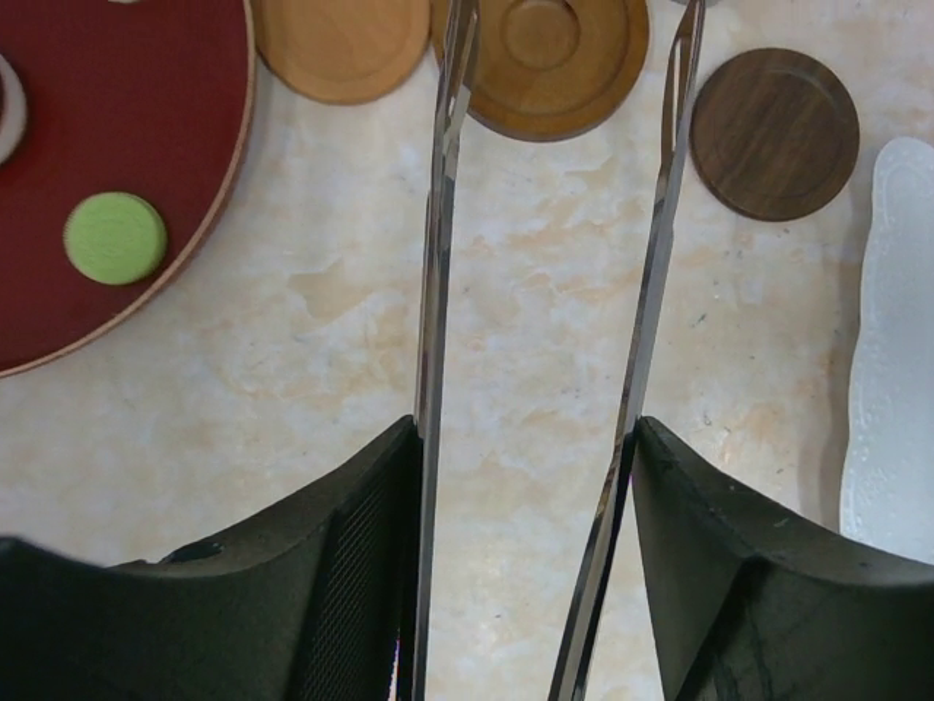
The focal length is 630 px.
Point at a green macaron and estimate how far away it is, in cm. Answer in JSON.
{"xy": [116, 238], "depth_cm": 30.1}
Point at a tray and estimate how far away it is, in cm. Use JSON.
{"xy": [177, 119], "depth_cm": 31.1}
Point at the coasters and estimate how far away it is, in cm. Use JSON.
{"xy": [542, 60], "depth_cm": 31.8}
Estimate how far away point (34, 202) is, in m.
0.307
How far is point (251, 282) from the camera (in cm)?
31.7
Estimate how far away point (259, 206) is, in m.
0.317
